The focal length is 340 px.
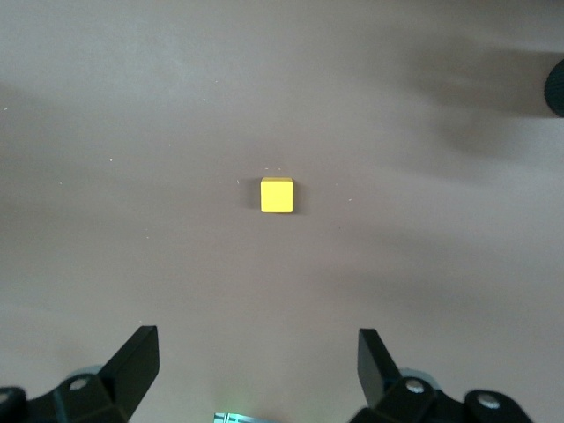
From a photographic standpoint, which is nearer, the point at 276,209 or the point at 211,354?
the point at 276,209

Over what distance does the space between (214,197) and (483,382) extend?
619 millimetres

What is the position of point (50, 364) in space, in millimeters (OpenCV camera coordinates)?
(-466, 302, 673)

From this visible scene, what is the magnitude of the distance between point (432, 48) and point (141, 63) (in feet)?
1.497

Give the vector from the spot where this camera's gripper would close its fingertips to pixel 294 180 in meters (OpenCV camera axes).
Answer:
(0.028, -0.115, 0.411)

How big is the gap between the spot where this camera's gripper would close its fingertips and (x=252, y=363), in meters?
0.548

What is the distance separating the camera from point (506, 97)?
1.750ft

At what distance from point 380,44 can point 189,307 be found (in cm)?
55.7

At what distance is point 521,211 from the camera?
57.4cm

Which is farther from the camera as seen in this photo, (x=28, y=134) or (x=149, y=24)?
(x=28, y=134)

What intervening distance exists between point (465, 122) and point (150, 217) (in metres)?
0.551

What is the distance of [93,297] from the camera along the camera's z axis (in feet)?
2.087

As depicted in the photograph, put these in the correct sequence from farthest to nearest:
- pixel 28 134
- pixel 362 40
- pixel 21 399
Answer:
pixel 28 134 → pixel 362 40 → pixel 21 399

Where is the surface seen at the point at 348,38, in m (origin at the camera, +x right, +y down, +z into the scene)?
(0.099, -0.269, 0.522)

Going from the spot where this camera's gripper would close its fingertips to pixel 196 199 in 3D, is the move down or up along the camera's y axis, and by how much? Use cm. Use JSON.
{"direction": "up", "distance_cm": 8.3}

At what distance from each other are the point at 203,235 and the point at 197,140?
165 mm

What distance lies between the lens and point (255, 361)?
0.657 meters

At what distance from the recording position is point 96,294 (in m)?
0.635

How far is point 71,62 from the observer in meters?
0.542

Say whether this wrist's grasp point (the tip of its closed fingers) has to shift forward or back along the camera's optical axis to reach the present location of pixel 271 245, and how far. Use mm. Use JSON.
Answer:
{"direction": "forward", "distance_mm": 438}

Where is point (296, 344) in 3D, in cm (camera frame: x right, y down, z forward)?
(2.3, 24.9, 64.5)

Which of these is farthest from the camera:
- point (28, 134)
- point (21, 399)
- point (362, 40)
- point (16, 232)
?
point (16, 232)

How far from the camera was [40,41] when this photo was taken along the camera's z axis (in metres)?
0.536

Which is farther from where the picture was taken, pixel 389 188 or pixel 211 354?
pixel 211 354

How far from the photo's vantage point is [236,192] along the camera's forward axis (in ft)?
1.912

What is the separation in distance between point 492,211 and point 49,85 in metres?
0.765

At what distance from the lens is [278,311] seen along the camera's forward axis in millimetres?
631
